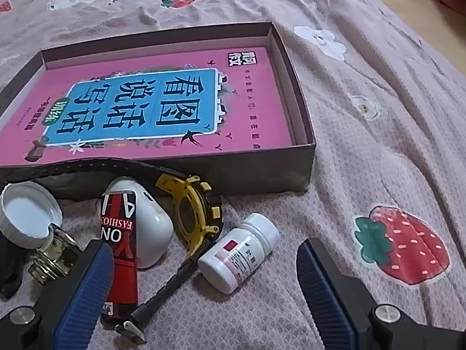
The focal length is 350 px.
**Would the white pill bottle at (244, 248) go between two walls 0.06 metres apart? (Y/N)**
Y

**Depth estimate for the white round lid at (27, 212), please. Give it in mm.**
221 millimetres

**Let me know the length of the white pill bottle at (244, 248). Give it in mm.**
50 millimetres

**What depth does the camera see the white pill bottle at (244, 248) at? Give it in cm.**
18.8 centimetres

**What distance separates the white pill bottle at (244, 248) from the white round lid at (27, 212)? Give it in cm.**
15.2 centimetres

